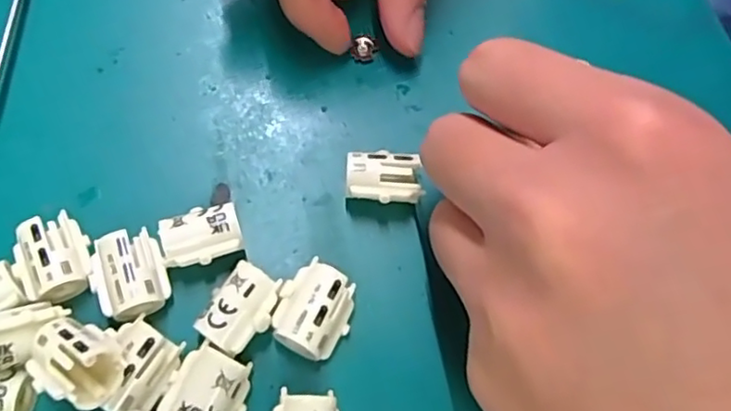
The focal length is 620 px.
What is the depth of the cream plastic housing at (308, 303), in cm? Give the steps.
Edges: (339, 270), (290, 350)
Physical size ~ 2.5 cm
Size in pixels = sqrt((339 - 290)**2 + (350 - 270)**2) = 94 px
Depth = focal length * physical size / size in pixels = 620 * 2.5 / 94 = 16.5 cm
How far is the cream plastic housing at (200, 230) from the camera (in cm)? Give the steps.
Edges: (161, 245), (240, 227)
Physical size ~ 2.3 cm
Size in pixels = sqrt((240 - 161)**2 + (245 - 227)**2) = 81 px
Depth = focal length * physical size / size in pixels = 620 * 2.3 / 81 = 17.6 cm
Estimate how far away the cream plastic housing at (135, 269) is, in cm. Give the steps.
Edges: (124, 229), (124, 322)
Physical size ~ 2.5 cm
Size in pixels = 322 - 229 = 93 px
Depth = focal length * physical size / size in pixels = 620 * 2.5 / 93 = 16.7 cm
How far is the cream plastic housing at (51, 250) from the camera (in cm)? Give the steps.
Edges: (60, 210), (60, 303)
Physical size ~ 2.6 cm
Size in pixels = 303 - 210 = 93 px
Depth = focal length * physical size / size in pixels = 620 * 2.6 / 93 = 17.3 cm
